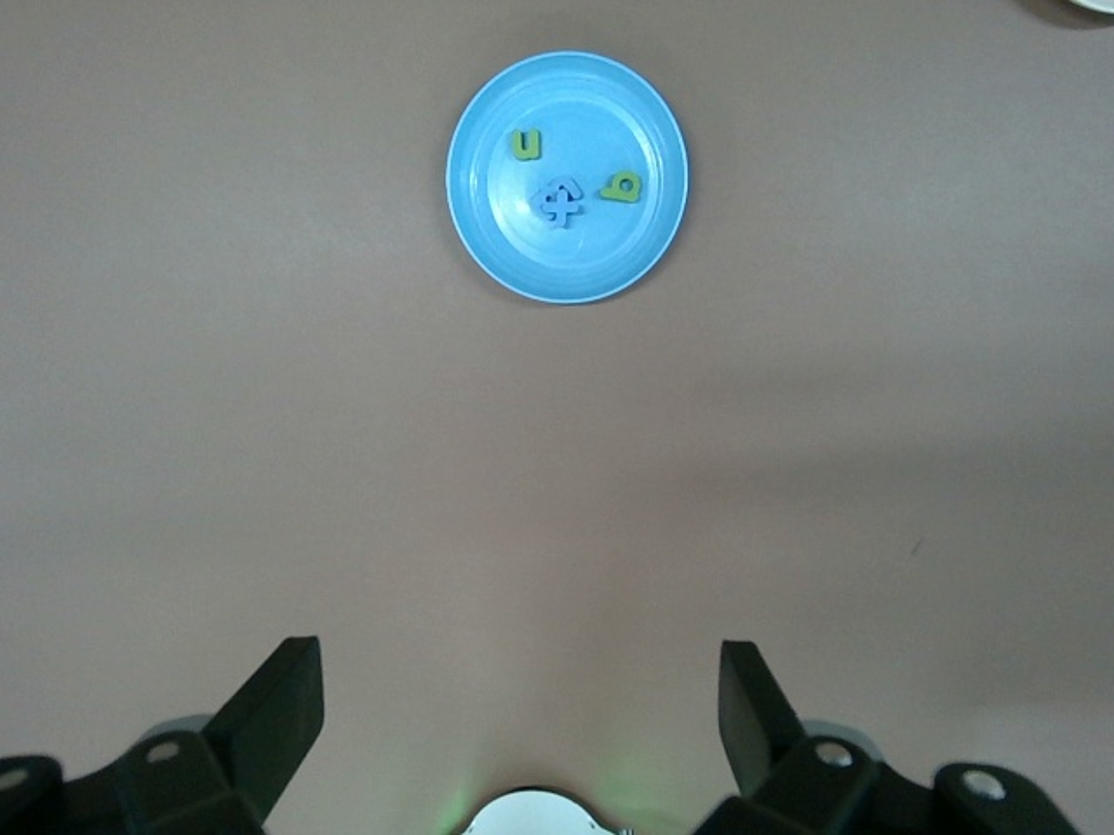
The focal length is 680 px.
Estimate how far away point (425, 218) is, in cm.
58.4
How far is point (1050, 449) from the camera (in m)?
0.615
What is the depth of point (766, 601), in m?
0.645
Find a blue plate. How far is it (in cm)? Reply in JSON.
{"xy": [566, 178], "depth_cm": 56.6}
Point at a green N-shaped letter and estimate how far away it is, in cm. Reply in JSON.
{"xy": [524, 143], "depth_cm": 56.4}
